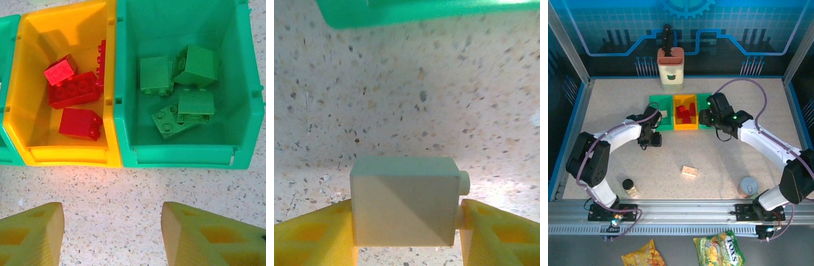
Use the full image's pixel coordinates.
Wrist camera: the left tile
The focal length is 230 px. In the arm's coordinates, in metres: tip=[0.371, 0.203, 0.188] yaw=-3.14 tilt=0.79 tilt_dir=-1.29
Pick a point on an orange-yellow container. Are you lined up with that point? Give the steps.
Orange-yellow container: at (38, 41)
Spot straight below the gripper: (152, 203)
Offset right in the picture ≈ -0.125 m
Offset up in the picture ≈ 0.197 m
Picture right, in the arm's axes = (cos(yaw), sin(yaw)) = (cos(-3.14), sin(-3.14)) = (-1.000, -0.002)
Picture up, in the arm's axes = (-sin(yaw), cos(yaw)) = (0.002, -1.000)
Move = offset right × picture right + offset up × picture up = -0.125 × (-1.000, -0.002) + 0.197 × (0.002, -1.000) = (0.125, -0.197) m
Goal = tip + move = (0.371, 0.203) + (0.125, -0.197) = (0.496, 0.006) m
Distance to move = √(0.125² + (-0.197)²) = 0.233 m
Lined up (within 0.02 m)? 0.233 ≥ 0.02, so no
